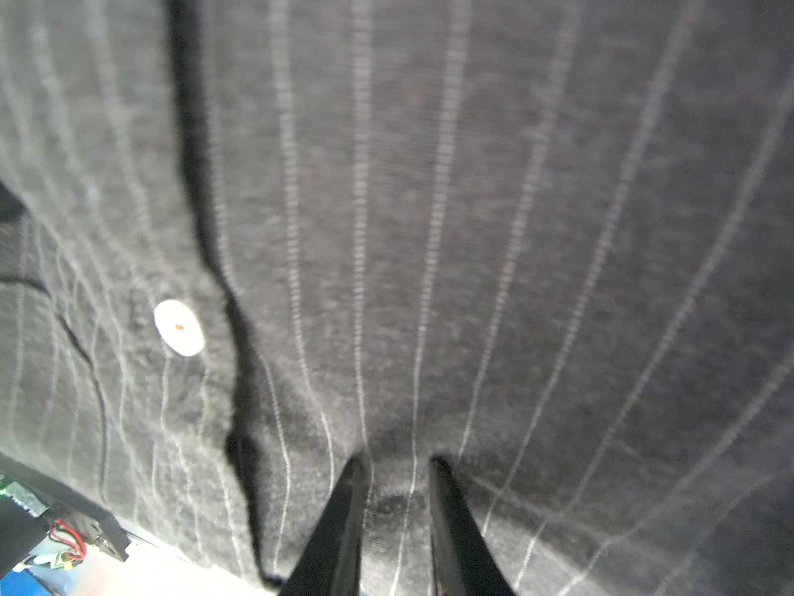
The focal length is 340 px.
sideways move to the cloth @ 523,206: right: 0.023m
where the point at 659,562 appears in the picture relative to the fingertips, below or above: below
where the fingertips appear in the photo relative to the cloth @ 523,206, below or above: below
